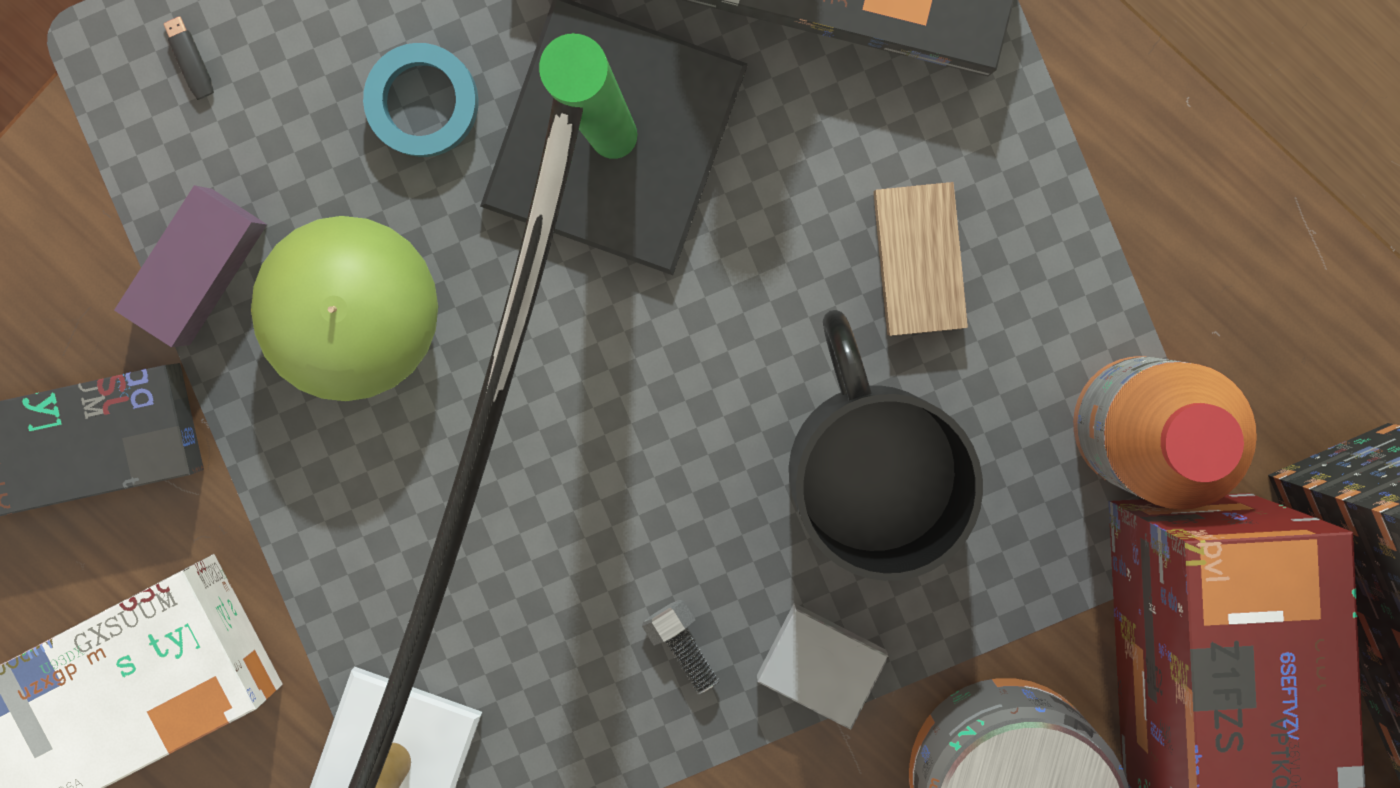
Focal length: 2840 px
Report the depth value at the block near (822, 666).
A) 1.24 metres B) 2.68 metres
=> A) 1.24 metres
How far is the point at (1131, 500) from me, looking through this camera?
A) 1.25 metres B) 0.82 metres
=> A) 1.25 metres
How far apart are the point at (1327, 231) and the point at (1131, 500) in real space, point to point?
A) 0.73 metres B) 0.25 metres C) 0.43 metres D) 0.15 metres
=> D) 0.15 metres
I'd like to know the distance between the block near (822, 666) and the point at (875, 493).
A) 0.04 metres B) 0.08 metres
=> B) 0.08 metres
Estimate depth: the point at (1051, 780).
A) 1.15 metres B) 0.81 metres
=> A) 1.15 metres
